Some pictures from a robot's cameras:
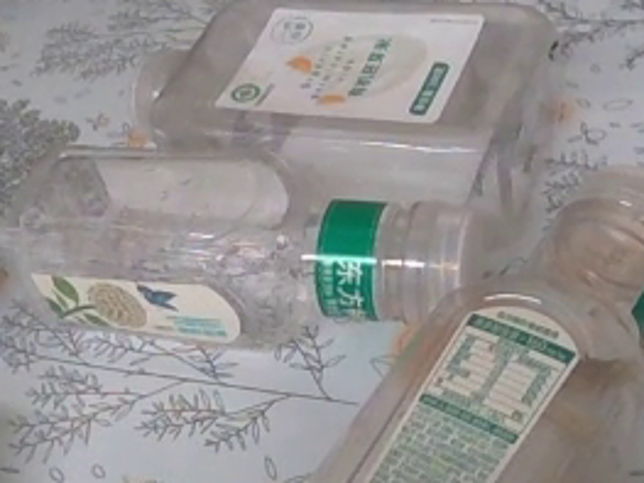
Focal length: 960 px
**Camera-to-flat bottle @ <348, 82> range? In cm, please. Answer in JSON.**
{"value_cm": 35.2}

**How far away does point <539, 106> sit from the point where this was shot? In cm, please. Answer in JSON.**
{"value_cm": 35.2}

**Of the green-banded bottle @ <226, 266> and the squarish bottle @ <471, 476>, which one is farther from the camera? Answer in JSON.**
{"value": "green-banded bottle"}

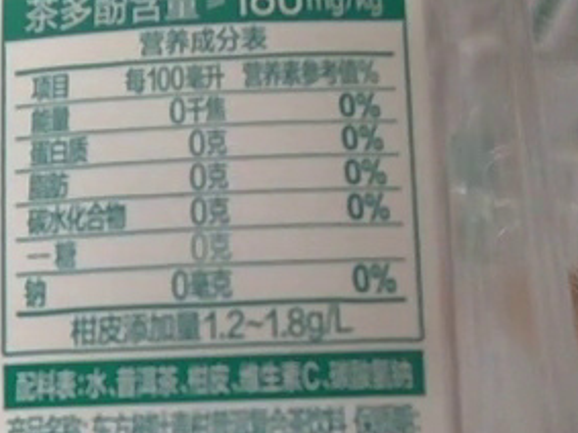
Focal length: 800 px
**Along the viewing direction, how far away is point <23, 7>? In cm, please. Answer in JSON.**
{"value_cm": 6.7}

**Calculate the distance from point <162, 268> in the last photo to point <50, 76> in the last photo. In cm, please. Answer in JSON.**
{"value_cm": 1.8}

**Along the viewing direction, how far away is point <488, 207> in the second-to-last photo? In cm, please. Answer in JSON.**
{"value_cm": 32.8}

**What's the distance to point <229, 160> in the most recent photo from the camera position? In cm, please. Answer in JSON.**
{"value_cm": 6.5}

